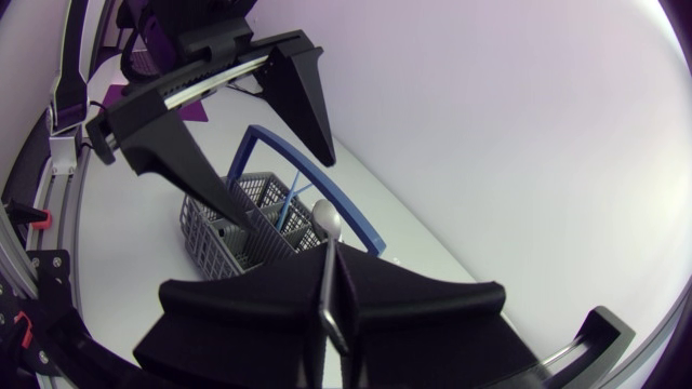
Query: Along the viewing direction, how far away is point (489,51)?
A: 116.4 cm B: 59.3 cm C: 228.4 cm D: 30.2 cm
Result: B
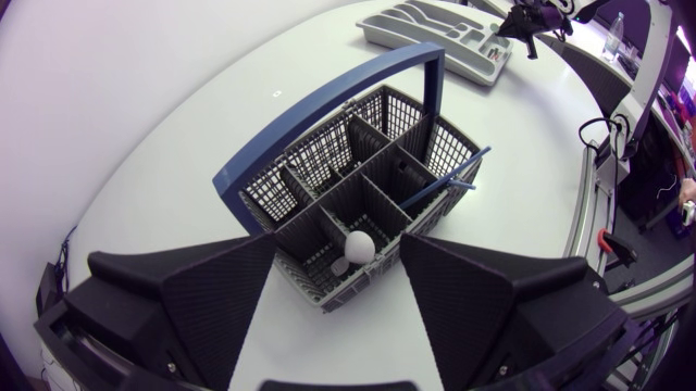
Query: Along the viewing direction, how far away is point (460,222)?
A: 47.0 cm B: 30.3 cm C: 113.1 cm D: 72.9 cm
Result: B
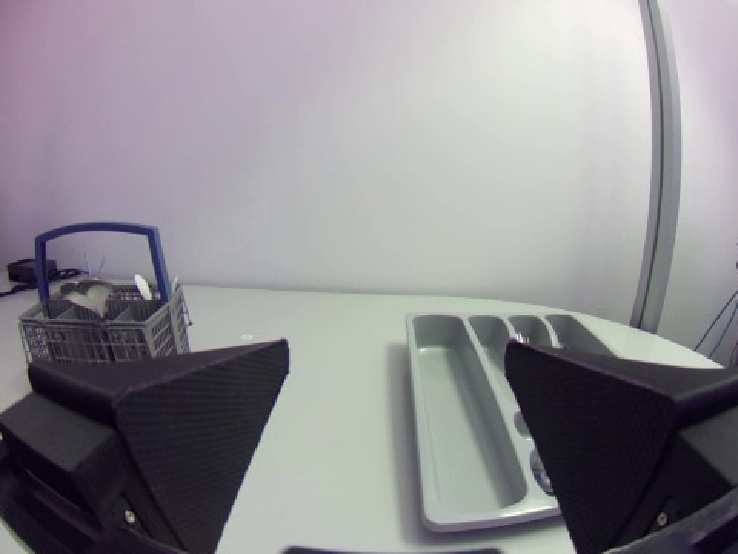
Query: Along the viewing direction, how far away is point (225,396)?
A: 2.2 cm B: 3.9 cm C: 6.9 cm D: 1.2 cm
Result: C
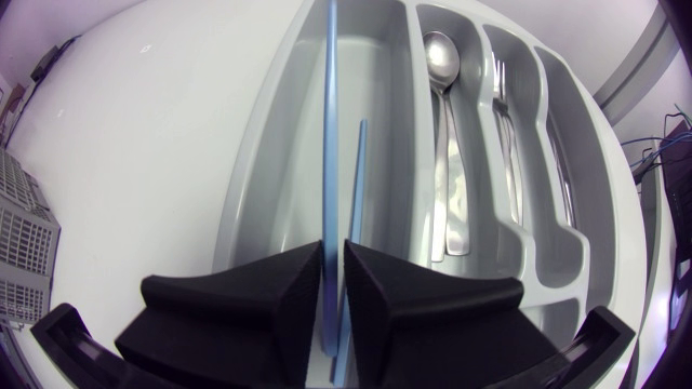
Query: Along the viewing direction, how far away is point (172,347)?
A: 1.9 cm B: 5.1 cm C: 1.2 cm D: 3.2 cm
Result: D
